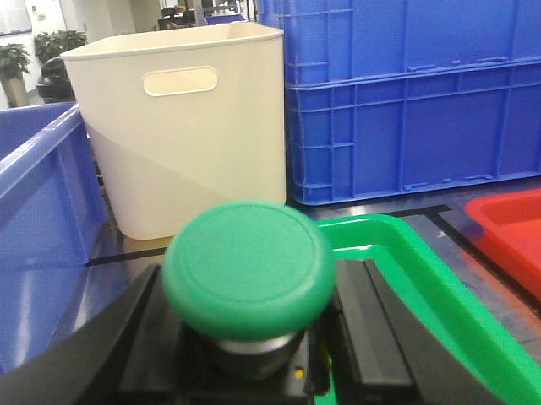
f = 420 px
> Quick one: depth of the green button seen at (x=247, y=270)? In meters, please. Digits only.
0.083
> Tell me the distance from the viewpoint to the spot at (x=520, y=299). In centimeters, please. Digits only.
37.1
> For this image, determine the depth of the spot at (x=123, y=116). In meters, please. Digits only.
0.449
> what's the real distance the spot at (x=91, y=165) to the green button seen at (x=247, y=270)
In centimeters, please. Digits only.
47.3
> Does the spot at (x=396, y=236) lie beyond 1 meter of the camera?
No
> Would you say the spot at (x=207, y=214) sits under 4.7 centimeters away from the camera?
No
